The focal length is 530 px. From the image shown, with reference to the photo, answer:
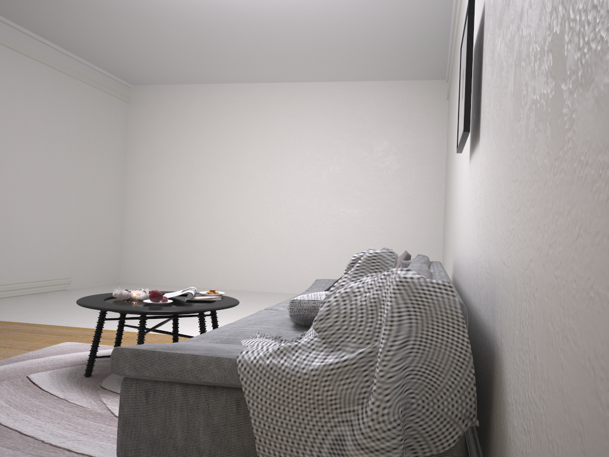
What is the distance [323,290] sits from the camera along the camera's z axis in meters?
4.20

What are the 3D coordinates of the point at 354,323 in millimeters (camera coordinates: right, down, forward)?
(85, 281, 1568)

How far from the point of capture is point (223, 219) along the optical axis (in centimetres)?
821

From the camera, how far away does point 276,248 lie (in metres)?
8.04

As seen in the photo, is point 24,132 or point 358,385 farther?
point 24,132

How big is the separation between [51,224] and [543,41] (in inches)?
282

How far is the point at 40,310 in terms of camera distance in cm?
543

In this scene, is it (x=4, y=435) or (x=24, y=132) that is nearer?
(x=4, y=435)

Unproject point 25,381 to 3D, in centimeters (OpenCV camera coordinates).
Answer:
(-164, 83, 288)

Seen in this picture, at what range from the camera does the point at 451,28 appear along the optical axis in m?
5.70

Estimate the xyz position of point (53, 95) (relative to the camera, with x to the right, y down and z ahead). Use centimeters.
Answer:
(-355, -174, 688)

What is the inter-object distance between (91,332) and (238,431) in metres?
3.20

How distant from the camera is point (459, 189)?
12.2 ft

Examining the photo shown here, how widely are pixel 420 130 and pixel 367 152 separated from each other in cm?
82

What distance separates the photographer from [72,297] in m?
6.54

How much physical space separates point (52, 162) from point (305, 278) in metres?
3.79

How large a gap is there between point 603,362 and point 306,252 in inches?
291

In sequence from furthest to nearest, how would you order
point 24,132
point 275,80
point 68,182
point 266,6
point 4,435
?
1. point 275,80
2. point 68,182
3. point 24,132
4. point 266,6
5. point 4,435

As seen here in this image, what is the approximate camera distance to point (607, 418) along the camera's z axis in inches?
22.3

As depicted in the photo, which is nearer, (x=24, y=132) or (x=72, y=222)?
(x=24, y=132)

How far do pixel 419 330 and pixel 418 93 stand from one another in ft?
21.9

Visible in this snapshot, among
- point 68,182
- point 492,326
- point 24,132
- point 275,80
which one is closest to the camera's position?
point 492,326

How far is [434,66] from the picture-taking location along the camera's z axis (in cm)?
704
